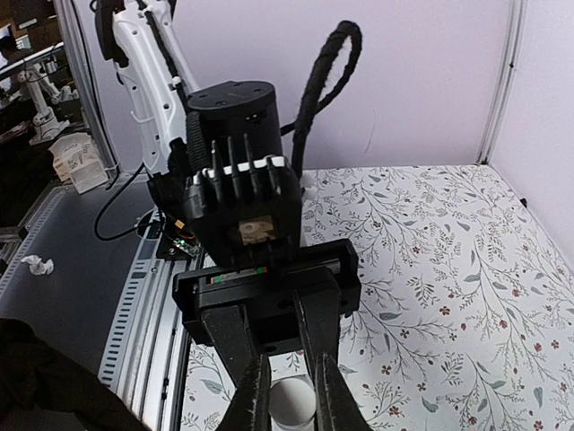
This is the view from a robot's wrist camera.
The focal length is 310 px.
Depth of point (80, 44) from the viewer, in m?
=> 0.498
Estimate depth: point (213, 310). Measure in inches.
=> 5.3
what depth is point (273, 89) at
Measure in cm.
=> 17.8
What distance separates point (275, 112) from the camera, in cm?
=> 18.7
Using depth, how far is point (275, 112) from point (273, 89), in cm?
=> 1.5
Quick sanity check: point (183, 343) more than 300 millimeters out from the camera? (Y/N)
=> Y
